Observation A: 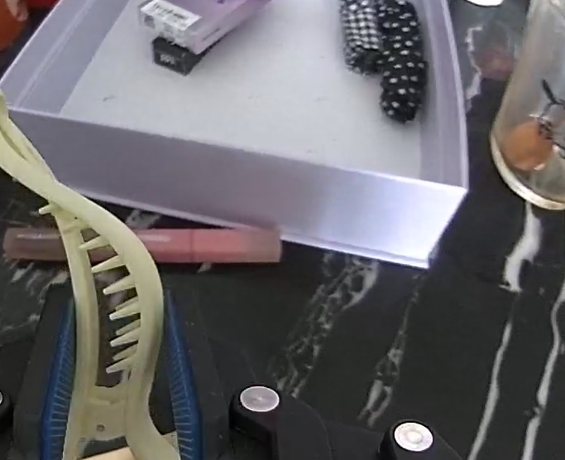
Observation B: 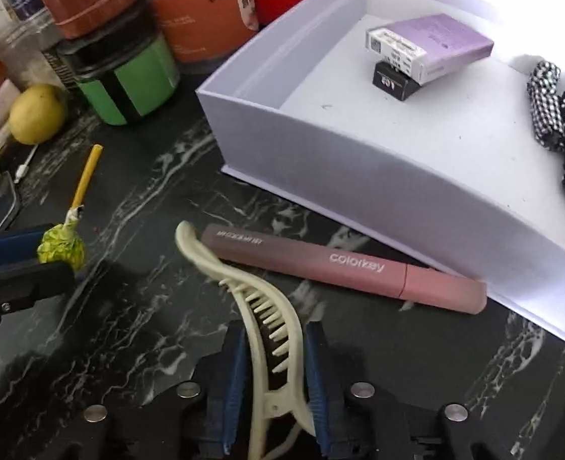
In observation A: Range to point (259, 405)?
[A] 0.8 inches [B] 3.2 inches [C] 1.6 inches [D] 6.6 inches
B
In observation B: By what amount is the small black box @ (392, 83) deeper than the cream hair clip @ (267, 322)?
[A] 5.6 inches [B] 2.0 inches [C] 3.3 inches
B
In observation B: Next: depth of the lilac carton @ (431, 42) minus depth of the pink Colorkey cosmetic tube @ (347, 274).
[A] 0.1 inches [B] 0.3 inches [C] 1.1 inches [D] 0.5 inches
C
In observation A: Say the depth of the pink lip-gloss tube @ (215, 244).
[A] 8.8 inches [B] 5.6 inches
A
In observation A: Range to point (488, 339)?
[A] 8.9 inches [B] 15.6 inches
A
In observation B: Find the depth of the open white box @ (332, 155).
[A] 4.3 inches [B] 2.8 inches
A
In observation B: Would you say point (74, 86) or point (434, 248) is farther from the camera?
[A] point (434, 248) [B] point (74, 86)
B
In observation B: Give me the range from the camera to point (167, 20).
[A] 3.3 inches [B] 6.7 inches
B
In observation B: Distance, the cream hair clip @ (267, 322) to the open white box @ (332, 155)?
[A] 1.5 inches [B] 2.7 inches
B
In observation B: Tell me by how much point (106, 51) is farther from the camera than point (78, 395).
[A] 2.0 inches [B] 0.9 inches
B
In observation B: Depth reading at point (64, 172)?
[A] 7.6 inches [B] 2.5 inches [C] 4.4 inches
A
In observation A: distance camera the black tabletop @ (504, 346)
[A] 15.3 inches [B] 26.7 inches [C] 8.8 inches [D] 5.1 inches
C
